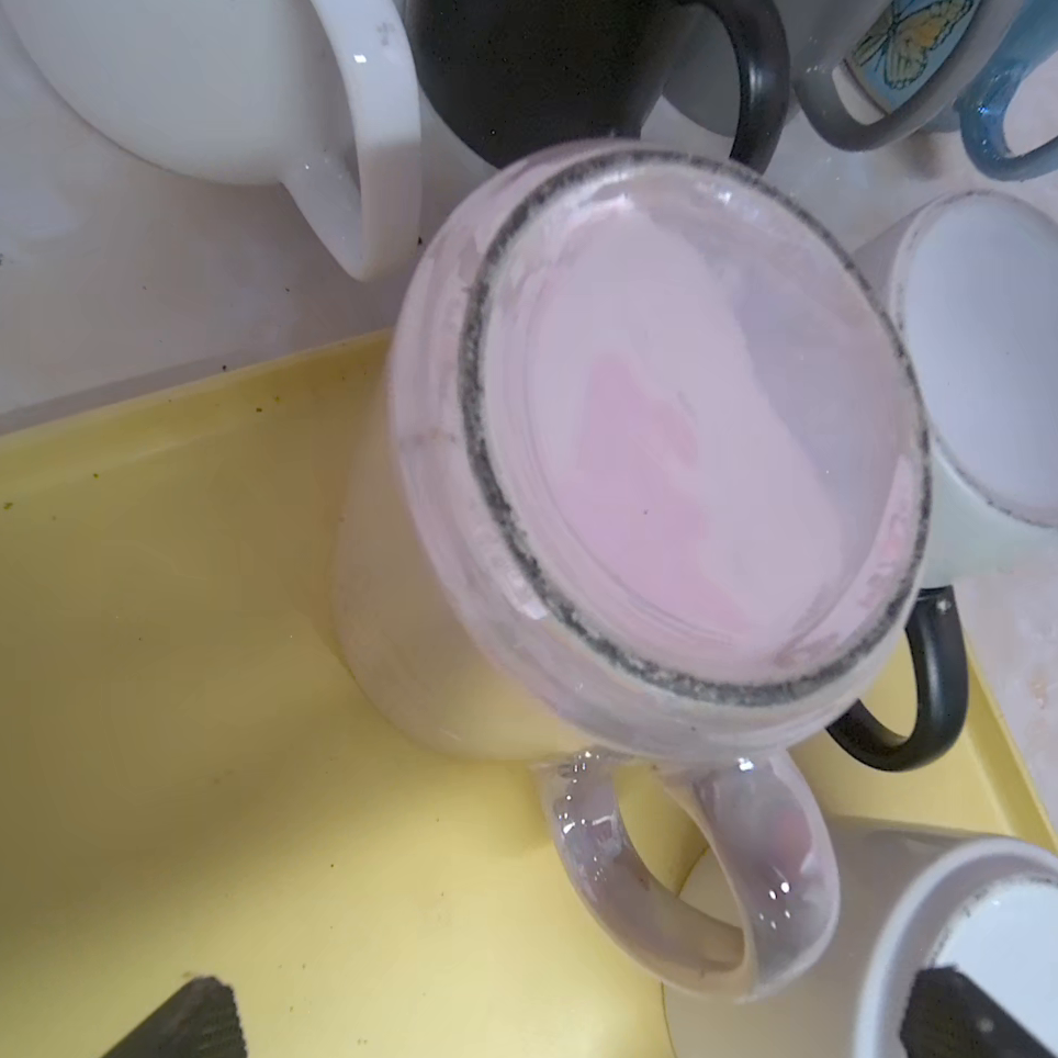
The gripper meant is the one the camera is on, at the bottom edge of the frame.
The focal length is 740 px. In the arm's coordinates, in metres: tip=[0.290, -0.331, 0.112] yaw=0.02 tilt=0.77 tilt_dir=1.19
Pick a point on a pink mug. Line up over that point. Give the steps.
Pink mug: at (690, 413)
Where the gripper would land: (423, 914)
Offset right in the image: about 0.010 m
Offset up in the image: about 0.073 m
Image right, in the arm's axes = (cos(yaw), sin(yaw)) = (cos(0.02), sin(0.02)) = (1.000, 0.020)
Image up, in the arm's axes = (-sin(yaw), cos(yaw)) = (-0.020, 1.000)
Move = offset right * image right + offset up * image up = 0.010 * (1.000, 0.020) + 0.073 * (-0.020, 1.000) = (0.009, 0.073) m
Goal = tip + move = (0.290, -0.331) + (0.009, 0.073) = (0.299, -0.258) m
Length of the move = sqrt(0.009^2 + 0.073^2) = 0.074 m
Lined up already (within 0.02 m)? 0.074 >= 0.02, so no
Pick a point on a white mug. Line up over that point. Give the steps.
White mug: at (210, 80)
Where the gripper would land: (423, 914)
Offset right in the image: about -0.062 m
Offset up in the image: about 0.173 m
Image right, in the arm's axes = (cos(yaw), sin(yaw)) = (cos(0.02), sin(0.02)) = (1.000, 0.020)
Image up, in the arm's axes = (-sin(yaw), cos(yaw)) = (-0.020, 1.000)
Move = offset right * image right + offset up * image up = -0.062 * (1.000, 0.020) + 0.173 * (-0.020, 1.000) = (-0.065, 0.172) m
Goal = tip + move = (0.290, -0.331) + (-0.065, 0.172) = (0.225, -0.159) m
Length of the move = sqrt((-0.065)^2 + 0.172^2) = 0.184 m
Lined up already (within 0.02 m)? 0.184 >= 0.02, so no
